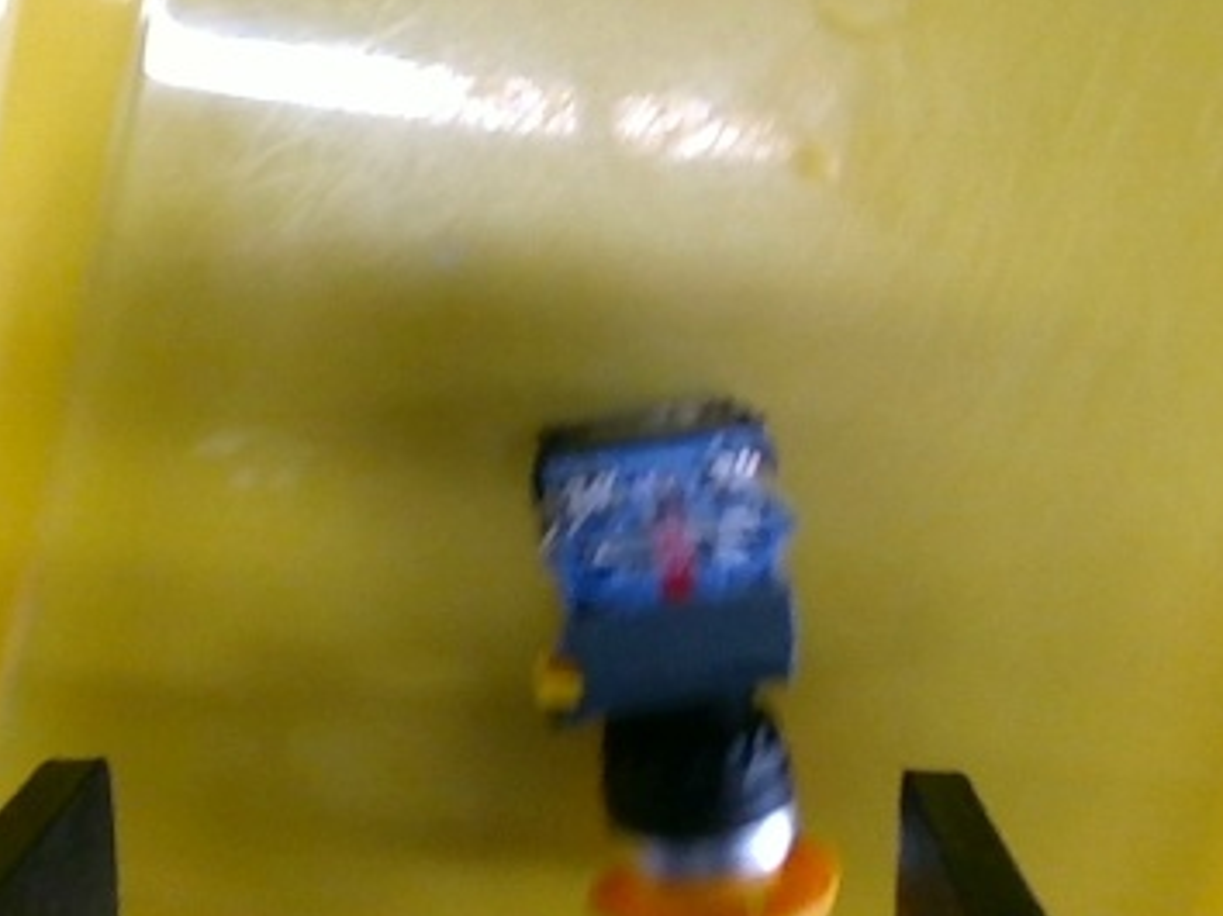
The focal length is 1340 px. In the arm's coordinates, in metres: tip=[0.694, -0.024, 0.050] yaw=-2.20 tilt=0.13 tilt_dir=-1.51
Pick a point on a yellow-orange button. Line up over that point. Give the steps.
Yellow-orange button: at (671, 637)
Where the gripper would land: (504, 669)
Offset right in the picture ≈ 0.023 m
Offset up in the picture ≈ 0.012 m
Picture right, in the arm's axes = (cos(yaw), sin(yaw)) = (cos(-2.20), sin(-2.20)) = (-0.589, -0.808)
Picture up, in the arm's axes = (-sin(yaw), cos(yaw)) = (0.808, -0.589)
Move = offset right * picture right + offset up * picture up = 0.023 * (-0.589, -0.808) + 0.012 * (0.808, -0.589) = (-0.004, -0.026) m
Goal = tip + move = (0.694, -0.024) + (-0.004, -0.026) = (0.690, -0.050) m
Length of the move = sqrt((-0.004)^2 + (-0.026)^2) = 0.026 m
Lined up before the move (within 0.02 m)? 0.026 >= 0.02, so no
